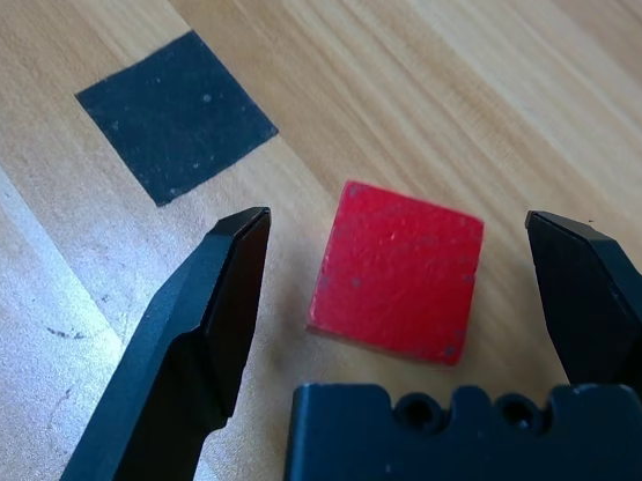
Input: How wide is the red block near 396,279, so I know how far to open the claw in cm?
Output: 4.6 centimetres
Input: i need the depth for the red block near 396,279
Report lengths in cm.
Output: 13.6 centimetres
